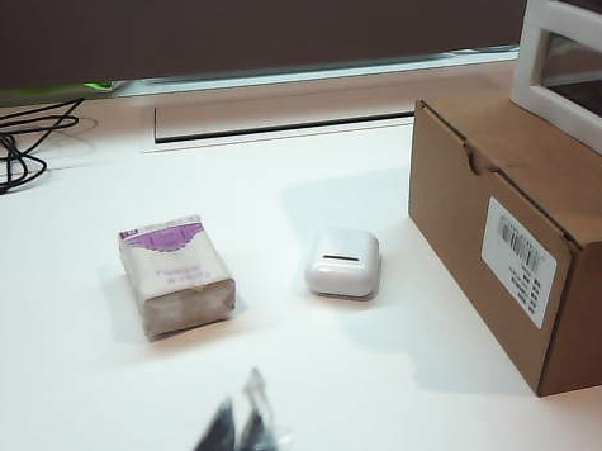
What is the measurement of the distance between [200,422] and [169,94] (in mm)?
444

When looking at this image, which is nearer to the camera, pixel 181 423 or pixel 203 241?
pixel 181 423

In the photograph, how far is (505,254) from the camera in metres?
0.286

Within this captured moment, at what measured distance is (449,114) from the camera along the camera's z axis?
0.340 m

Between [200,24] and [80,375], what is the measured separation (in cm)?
42.6

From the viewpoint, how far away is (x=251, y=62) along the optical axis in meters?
0.643

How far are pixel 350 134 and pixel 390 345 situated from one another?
27.0 centimetres

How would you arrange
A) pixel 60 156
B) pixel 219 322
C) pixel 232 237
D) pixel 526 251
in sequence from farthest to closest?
pixel 60 156 > pixel 232 237 > pixel 219 322 > pixel 526 251

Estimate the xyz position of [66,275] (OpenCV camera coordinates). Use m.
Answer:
(-0.149, 0.032, 0.368)

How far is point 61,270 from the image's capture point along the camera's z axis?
0.372m

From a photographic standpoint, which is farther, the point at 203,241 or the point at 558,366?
the point at 203,241

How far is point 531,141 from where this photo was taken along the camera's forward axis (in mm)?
308

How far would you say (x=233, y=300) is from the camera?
32.9 centimetres

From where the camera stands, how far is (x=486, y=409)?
27.8cm

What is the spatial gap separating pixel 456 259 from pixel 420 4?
1.304 ft

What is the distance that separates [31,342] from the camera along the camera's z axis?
320mm

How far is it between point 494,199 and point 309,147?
0.252m

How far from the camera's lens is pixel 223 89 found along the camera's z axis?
25.50 inches

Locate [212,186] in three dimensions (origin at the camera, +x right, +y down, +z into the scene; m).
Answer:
(-0.071, -0.031, 0.461)

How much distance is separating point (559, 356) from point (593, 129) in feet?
0.381

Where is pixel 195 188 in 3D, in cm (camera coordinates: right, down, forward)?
(-8.4, -3.0, 45.9)

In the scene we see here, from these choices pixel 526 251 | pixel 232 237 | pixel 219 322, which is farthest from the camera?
pixel 232 237

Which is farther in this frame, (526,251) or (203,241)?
(203,241)
